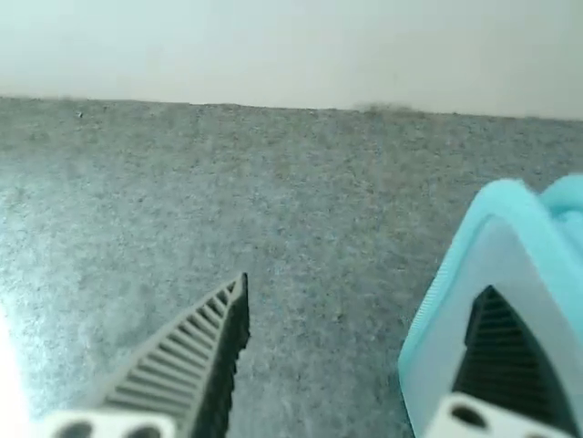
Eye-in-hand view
Relative to the camera, the pale wall @ [291, 46] sits at a depth of 40.2cm.
Relative to the camera, the surface at [248, 183] sits at a depth of 35.7cm.
Relative to the camera, the surface at [223, 159] sits at a depth of 37.3cm.
Relative to the camera, the surface at [228, 263] sits at a depth of 31.0cm.
Relative to the camera, the surface at [222, 269] sits at a depth of 30.7cm.
Relative to the camera, the surface at [373, 370] sits at a depth of 26.7cm.
The distance between the lens and the surface at [559, 144] is 38.5cm.
